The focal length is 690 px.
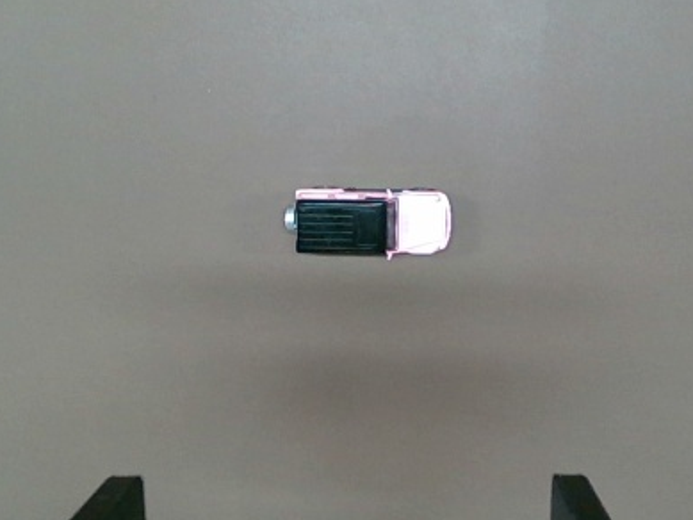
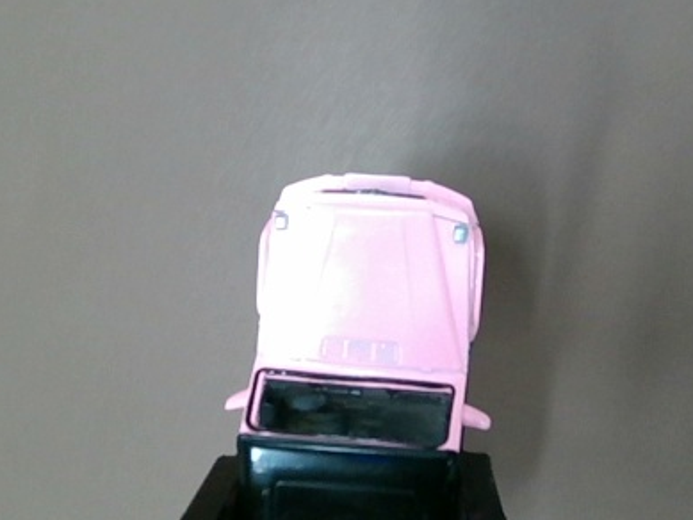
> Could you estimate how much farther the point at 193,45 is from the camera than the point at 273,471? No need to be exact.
approximately 0.12 metres
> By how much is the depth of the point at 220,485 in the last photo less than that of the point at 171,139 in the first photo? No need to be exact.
0.44 metres
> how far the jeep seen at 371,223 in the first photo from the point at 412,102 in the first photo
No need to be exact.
approximately 0.11 metres
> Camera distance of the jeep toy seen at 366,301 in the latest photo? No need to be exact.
approximately 0.15 metres
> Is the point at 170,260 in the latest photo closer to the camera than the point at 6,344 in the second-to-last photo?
yes
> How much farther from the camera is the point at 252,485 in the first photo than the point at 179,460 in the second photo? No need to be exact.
0.37 metres
